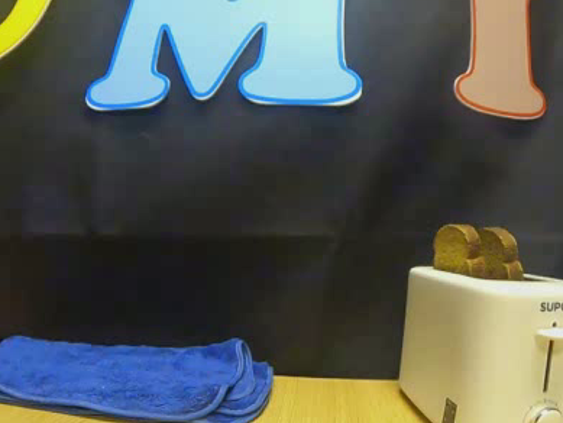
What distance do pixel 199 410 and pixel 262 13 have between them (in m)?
0.516

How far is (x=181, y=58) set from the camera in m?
0.539

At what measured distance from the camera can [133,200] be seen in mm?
531

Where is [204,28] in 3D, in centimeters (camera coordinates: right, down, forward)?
(-10.3, -26.5, 54.4)

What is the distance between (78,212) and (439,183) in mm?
434

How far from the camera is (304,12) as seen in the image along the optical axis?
543 mm

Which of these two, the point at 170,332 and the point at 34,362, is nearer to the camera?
the point at 34,362

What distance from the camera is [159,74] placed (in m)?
0.537

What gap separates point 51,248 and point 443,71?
1.785 ft

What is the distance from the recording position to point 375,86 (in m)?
0.529

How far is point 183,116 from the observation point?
533 mm

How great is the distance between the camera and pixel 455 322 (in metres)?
0.345

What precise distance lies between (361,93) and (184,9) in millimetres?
266

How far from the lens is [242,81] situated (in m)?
0.532

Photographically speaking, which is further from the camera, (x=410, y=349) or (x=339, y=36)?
(x=339, y=36)

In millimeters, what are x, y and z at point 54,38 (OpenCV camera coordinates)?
(-321, -281, 551)

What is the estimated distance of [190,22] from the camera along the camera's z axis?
546 mm

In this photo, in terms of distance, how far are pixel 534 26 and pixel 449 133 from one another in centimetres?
24.6

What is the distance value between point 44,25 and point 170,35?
8.14 inches

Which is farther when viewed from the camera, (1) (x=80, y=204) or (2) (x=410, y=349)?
(1) (x=80, y=204)

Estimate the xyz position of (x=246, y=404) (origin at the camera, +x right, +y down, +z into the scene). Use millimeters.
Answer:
(-37, 203, 399)
